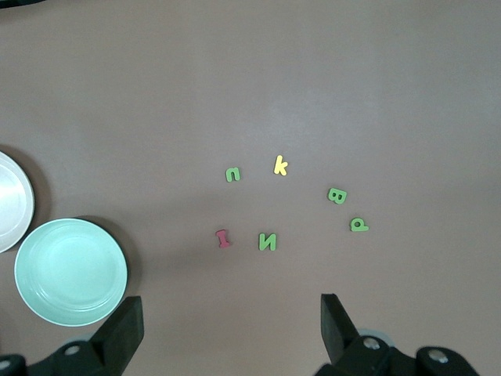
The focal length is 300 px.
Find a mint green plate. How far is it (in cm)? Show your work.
Position in the image: (70, 269)
Edge pixels: (15, 272), (127, 272)
Size in the image = 127 − 15 = 112 px
True size ≈ 19.8 cm
Depth = focal length × true size / size in the image = 300 × 19.8 / 112 = 53.0 cm
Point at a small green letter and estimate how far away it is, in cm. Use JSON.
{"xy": [270, 242], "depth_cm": 56.3}
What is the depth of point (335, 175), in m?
0.557
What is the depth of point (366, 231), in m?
0.568
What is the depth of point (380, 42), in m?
0.536
